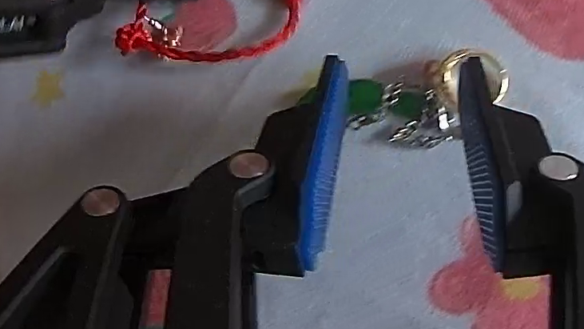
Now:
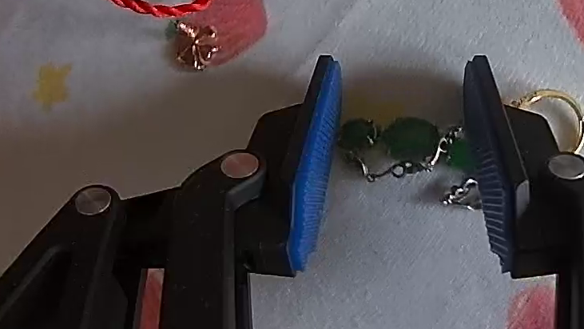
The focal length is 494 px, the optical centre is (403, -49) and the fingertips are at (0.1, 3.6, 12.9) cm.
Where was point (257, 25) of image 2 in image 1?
[228, 24]
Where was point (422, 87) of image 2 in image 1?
[367, 59]
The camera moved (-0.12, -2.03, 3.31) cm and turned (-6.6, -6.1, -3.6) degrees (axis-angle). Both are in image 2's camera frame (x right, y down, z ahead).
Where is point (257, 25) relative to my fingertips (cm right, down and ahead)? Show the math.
Same point in image 1: (228, 24)
Lens distortion: small
Corrected for the turn = (228, 24) rotated by (6.6, 6.1, 3.6) degrees = (284, -44)
Disparity in y = -44 - 25 = -69 px
Pixels from centre = -44 - (-49) = 5 px
Depth = (focal length * move down - pixels from centre * move ahead) / disparity = (494 * (-2.03) - 5 * 3.31) / (-69) = (-1002.82 - 16.55) / (-69) = -1019.37 / (-69) = 14.8 cm
Right of the camera ~ -4.5 cm
Down from the camera ~ 2.3 cm
Offset = (right, down, depth) - fingertips = (-4.5, 2.3, 14.8) - (0.1, 3.6, 12.9) = (-4.6, -1.3, 1.9) cm
Between the fingers? no
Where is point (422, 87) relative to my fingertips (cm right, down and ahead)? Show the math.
Same point in image 1: (367, 59)
Lens distortion: small
Corrected for the turn = (367, 59) rotated by (6.6, 6.1, 3.6) degrees = (415, 0)
Disparity in y = 0 - 87 = -87 px
Pixels from centre = 0 - (-49) = 49 px
Depth = (focal length * move down - pixels from centre * move ahead) / disparity = (494 * (-2.03) - 49 * 3.31) / (-87) = (-1002.82 - 162.19) / (-87) = -1165.01 / (-87) = 13.4 cm
Right of the camera = (x - centre x) * depth / focal length = (422 - 403) * 13.4 / 494 = 0.5 cm
Down from the camera = (y - centre y) * depth / focal length = (87 - (-49)) * 13.4 / 494 = 3.7 cm
Offset = (right, down, depth) - fingertips = (0.5, 3.7, 13.4) - (0.1, 3.6, 12.9) = (0.4, 0.1, 0.5) cm
Between the fingers? yes
